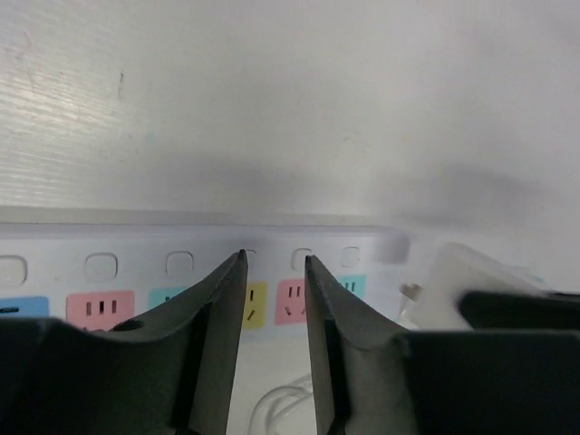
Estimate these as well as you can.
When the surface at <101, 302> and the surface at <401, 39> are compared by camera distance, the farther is the surface at <401, 39>.
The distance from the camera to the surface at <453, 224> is 36 cm.
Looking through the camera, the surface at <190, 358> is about 7 cm away.
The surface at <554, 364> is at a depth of 3 cm.
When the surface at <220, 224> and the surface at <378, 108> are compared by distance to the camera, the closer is the surface at <220, 224>.
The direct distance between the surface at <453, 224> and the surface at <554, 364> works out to 36 cm.
